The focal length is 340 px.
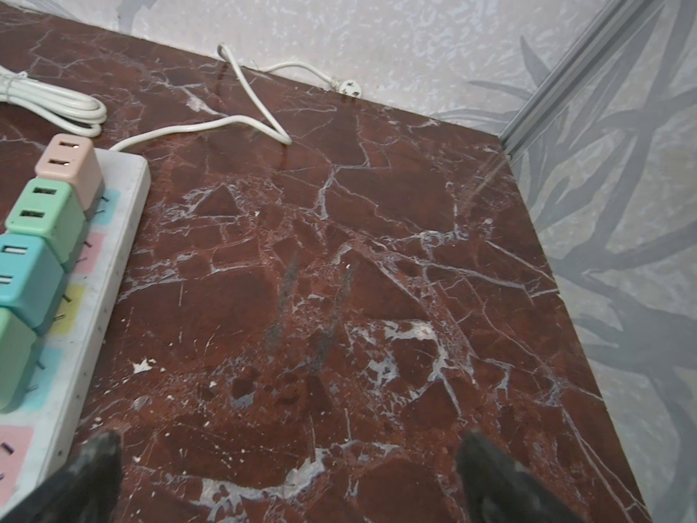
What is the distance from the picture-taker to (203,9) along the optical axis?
0.422m

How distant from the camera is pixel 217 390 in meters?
0.236

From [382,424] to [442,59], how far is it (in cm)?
46.2

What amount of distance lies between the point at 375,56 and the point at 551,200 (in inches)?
12.25

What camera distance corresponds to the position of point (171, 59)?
1.324 ft

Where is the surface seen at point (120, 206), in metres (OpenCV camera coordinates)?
(-0.183, -0.041, 0.243)

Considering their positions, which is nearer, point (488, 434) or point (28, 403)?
point (28, 403)

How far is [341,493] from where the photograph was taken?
0.780ft

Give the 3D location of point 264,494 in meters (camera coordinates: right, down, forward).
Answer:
(-0.056, 0.142, 0.218)

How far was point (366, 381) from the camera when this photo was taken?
285 mm

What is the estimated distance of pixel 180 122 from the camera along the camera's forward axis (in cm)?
35.5

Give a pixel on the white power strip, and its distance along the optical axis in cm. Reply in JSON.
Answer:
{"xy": [108, 272], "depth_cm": 21.7}

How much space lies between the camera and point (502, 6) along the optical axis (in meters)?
0.465

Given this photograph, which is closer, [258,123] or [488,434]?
[488,434]

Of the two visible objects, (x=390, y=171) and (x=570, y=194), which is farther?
(x=570, y=194)

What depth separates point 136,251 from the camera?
261mm

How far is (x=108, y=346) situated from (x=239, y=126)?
0.269 m

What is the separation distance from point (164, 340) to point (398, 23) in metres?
0.465
